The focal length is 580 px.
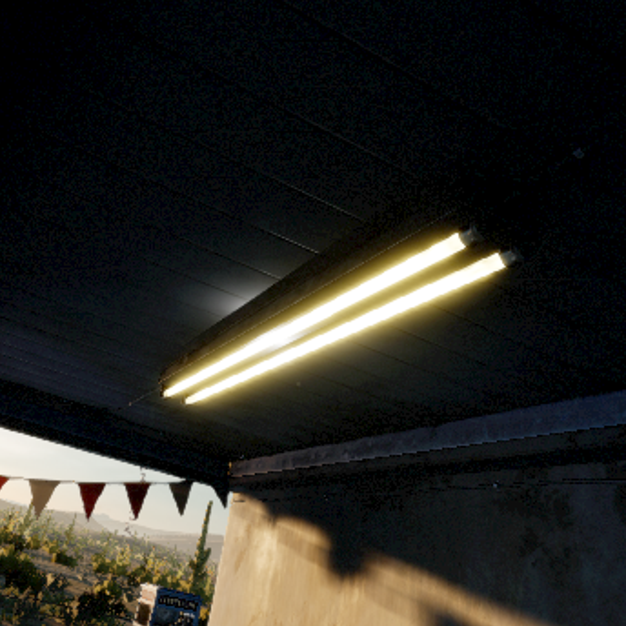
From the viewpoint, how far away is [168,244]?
261cm

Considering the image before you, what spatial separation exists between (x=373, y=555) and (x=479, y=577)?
1074mm

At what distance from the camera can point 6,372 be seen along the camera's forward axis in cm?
518

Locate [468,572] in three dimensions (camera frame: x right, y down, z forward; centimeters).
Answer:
(96, 163, 411)

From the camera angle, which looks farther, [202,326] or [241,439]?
[241,439]

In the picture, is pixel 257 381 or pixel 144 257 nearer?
pixel 144 257

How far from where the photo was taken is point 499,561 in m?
3.94

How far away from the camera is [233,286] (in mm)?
2910

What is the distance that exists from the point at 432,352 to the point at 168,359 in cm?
186

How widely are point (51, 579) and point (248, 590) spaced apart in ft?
128

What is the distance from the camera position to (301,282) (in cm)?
274

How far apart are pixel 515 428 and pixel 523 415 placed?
9 cm

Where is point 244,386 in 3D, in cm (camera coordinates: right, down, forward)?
(-53, 53, 441)

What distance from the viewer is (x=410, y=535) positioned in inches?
183

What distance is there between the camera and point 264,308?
9.86 ft

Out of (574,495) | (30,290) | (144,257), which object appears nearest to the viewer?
(144,257)

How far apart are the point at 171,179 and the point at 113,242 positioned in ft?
2.26

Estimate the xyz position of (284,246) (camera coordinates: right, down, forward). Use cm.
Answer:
(-13, -29, 249)

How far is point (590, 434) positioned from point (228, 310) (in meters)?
2.04

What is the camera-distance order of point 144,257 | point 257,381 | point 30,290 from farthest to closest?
point 257,381, point 30,290, point 144,257

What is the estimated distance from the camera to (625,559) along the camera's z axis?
3329 millimetres

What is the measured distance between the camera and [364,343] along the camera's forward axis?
10.9 ft
